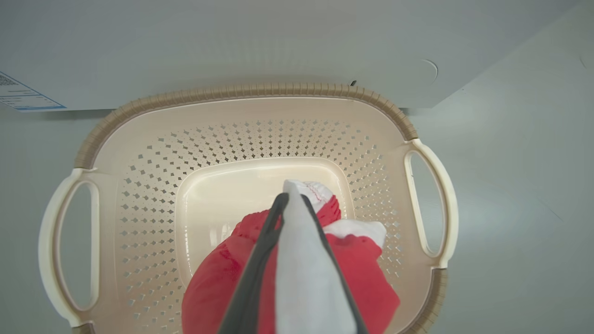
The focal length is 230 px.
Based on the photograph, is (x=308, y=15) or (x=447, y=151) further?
(x=447, y=151)

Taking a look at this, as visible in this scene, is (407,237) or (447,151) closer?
(407,237)

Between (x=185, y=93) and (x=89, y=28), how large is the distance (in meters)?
0.089

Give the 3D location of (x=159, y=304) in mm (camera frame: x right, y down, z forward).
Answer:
(-137, 142, 222)

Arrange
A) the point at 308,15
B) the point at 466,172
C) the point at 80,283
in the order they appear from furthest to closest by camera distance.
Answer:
the point at 466,172, the point at 80,283, the point at 308,15

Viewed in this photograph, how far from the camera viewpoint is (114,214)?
0.699ft

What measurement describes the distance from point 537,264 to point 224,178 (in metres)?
0.500

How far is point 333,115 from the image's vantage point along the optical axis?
233mm

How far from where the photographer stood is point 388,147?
0.204m

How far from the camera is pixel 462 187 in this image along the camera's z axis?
0.354 metres

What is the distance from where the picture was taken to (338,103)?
0.707ft

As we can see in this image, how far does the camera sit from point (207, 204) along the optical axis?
0.292m

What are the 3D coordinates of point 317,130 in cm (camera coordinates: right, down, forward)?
(2.4, -3.6, 26.1)

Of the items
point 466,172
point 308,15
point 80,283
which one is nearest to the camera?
point 308,15

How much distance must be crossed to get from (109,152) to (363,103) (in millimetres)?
235

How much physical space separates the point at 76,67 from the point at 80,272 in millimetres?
233

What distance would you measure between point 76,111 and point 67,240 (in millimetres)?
170

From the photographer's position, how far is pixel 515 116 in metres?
0.405

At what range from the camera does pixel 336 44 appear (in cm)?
21.9

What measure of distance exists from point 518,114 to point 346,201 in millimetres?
397

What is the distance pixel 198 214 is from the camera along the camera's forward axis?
287 mm

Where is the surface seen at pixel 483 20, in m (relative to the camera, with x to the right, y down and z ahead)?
(0.168, -0.129, 0.196)
